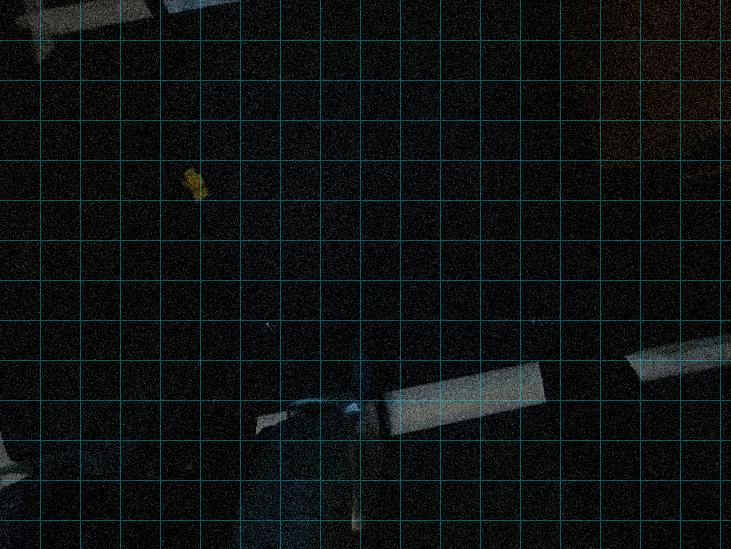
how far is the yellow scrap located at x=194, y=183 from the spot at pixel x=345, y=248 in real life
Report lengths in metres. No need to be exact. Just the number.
0.23
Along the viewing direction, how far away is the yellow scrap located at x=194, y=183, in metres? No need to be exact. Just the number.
0.65
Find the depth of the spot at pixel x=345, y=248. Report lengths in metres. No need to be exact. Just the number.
0.65
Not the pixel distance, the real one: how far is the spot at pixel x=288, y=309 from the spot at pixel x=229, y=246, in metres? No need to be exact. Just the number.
0.12
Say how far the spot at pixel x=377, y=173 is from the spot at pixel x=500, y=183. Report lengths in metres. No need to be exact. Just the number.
0.18
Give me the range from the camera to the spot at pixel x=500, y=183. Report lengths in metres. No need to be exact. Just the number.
0.65
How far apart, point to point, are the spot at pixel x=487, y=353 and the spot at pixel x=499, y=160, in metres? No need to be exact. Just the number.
0.27
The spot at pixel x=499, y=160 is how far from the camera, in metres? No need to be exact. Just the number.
0.65
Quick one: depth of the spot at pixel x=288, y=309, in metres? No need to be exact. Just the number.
0.65
